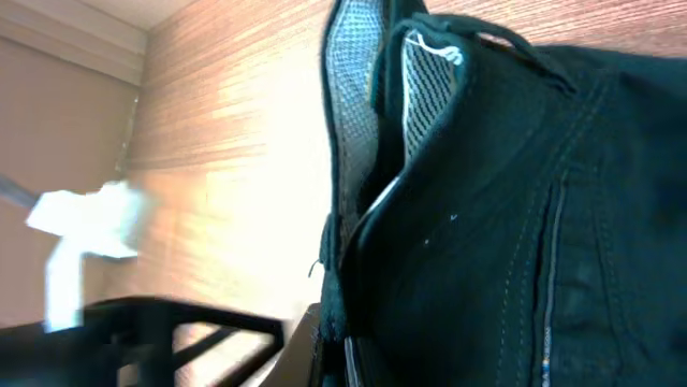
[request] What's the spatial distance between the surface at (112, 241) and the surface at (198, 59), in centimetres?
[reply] 41.6cm.
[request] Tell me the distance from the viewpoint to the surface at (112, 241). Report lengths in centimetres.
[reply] 18.9cm.
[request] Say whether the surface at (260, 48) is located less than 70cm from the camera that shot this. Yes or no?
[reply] Yes.
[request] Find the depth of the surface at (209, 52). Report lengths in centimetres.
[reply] 50.4cm.
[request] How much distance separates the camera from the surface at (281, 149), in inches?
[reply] 14.3in.
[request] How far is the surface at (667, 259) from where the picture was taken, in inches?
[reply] 6.2in.
